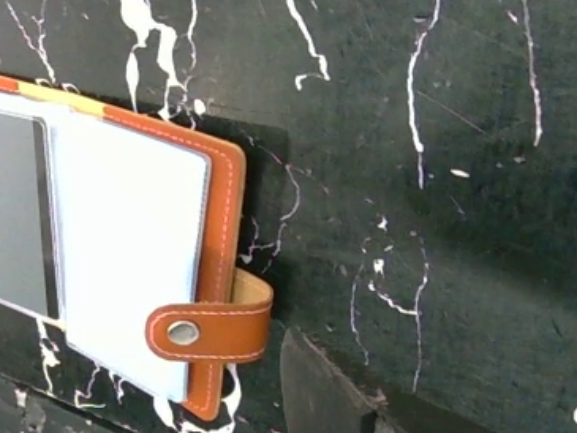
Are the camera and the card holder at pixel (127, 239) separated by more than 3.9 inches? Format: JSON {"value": true}
